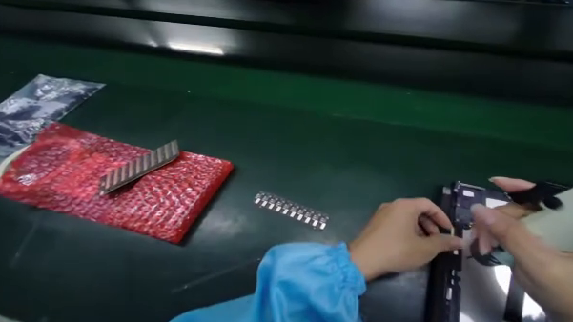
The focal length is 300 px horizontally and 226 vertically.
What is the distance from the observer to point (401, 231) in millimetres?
298

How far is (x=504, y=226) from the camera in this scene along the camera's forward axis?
0.681 ft

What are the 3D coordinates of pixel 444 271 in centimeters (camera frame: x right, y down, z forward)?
(16.1, 14.1, 32.9)

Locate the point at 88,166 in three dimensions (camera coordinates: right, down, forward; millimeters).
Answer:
(-270, -3, 493)

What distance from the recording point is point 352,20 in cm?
87.6

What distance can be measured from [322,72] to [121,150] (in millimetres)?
373

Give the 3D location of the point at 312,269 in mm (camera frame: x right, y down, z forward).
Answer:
(26, 111, 288)

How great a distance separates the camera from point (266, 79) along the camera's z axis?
565 mm

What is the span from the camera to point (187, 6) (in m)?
0.871

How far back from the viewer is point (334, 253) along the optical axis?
30.5cm

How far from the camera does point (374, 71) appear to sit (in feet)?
1.765

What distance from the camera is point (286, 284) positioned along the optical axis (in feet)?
0.921

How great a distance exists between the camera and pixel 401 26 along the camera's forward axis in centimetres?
86.2

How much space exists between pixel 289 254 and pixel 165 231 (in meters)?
0.164

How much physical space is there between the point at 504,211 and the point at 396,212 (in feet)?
0.350
